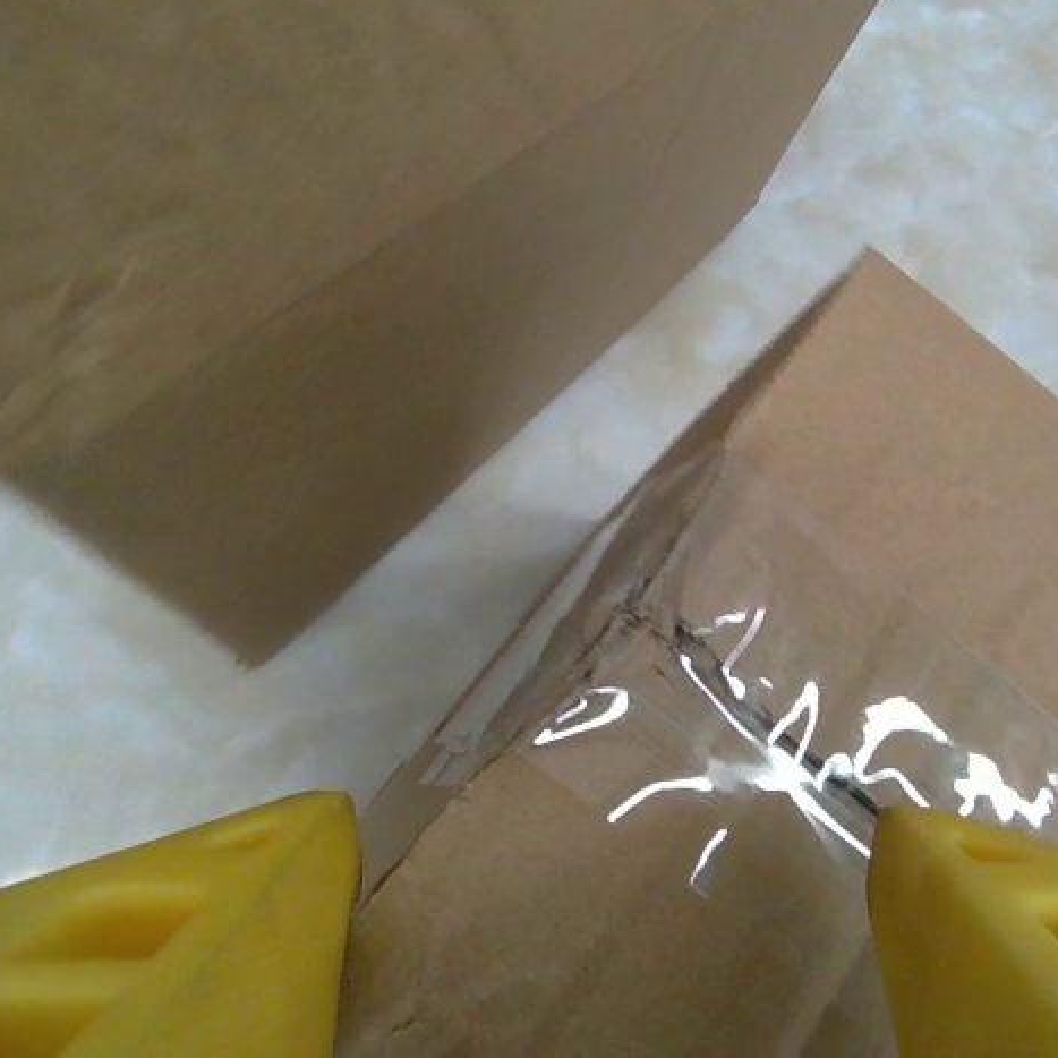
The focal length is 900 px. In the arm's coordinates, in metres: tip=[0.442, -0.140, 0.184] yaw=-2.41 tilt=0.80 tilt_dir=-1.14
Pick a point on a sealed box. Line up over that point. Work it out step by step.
Sealed box: pixel (311, 243)
Spot straight below the gripper: (607, 845)
Offset right in the picture: about -0.038 m
Offset up in the picture: about 0.064 m
Picture right, in the arm's axes = (cos(yaw), sin(yaw)) = (cos(-2.41), sin(-2.41)) = (-0.744, -0.668)
Picture up, in the arm's axes = (-sin(yaw), cos(yaw)) = (0.668, -0.744)
Move = offset right * picture right + offset up * picture up = -0.038 * (-0.744, -0.668) + 0.064 * (0.668, -0.744) = (0.071, -0.022) m
Goal = tip + move = (0.442, -0.140) + (0.071, -0.022) = (0.513, -0.162) m
Distance to move = sqrt(0.071^2 + (-0.022)^2) = 0.074 m
Lined up before the move (within 0.02 m)? 0.074 >= 0.02, so no
